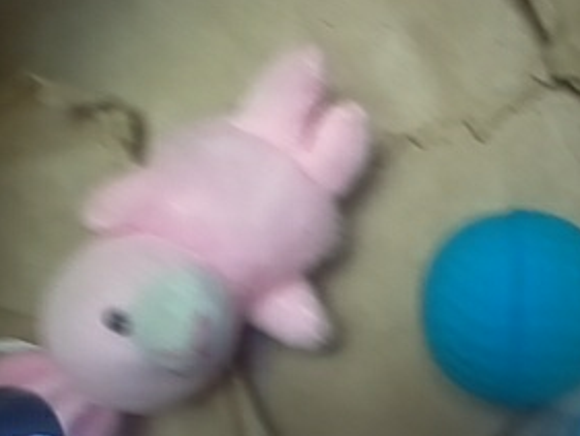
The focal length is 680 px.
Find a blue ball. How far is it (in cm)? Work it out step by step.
Location: (519, 300)
Edge pixels: (519, 211), (519, 406)
Span in pixels = 406 − 211 = 195 px
Real span ≈ 3.8 cm
Depth = focal length × real span ÷ span in pixels = 680 × 3.8 ÷ 195 = 13.3 cm
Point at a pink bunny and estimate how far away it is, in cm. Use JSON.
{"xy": [207, 246], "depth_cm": 12.6}
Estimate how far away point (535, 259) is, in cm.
12.7
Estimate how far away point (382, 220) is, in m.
0.159
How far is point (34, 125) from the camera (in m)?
0.155
